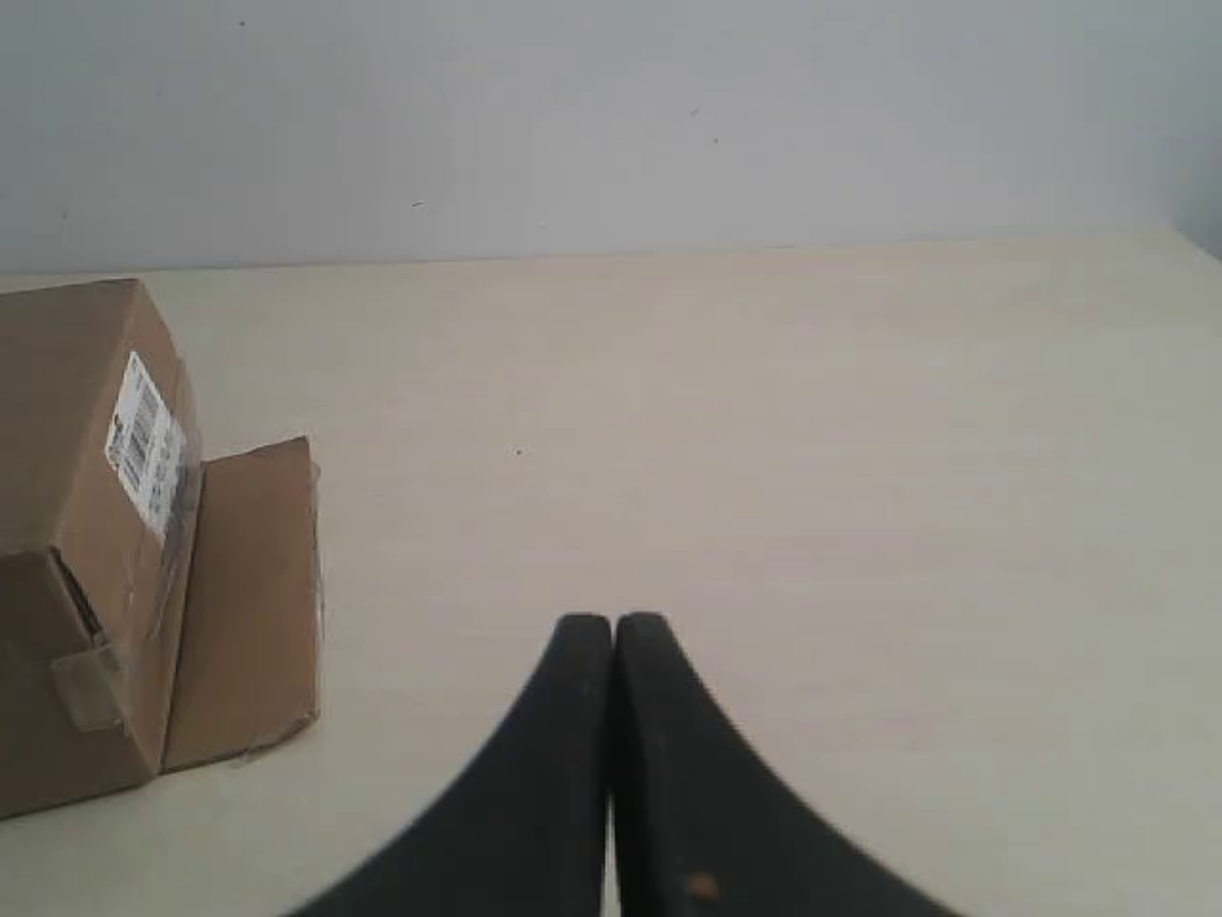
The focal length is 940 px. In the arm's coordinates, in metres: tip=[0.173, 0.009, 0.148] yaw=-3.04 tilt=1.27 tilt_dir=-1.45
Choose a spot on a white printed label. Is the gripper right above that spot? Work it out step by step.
White printed label: at (147, 444)
Spot straight below the gripper: below the image
Offset right in the image ≈ -0.181 m
Offset up in the image ≈ 0.209 m
Image right, in the arm's axes = (cos(yaw), sin(yaw)) = (cos(-3.04), sin(-3.04)) = (-0.995, -0.101)
Image up, in the arm's axes = (-sin(yaw), cos(yaw)) = (0.101, -0.995)
Move = offset right * image right + offset up * image up = -0.181 * (-0.995, -0.101) + 0.209 * (0.101, -0.995) = (0.201, -0.190) m
Goal = tip + move = (0.173, 0.009) + (0.201, -0.190) = (0.374, -0.181) m
Length of the move = sqrt(0.201^2 + (-0.190)^2) = 0.277 m
Lined up (within 0.02 m)? 0.277 >= 0.02, so no
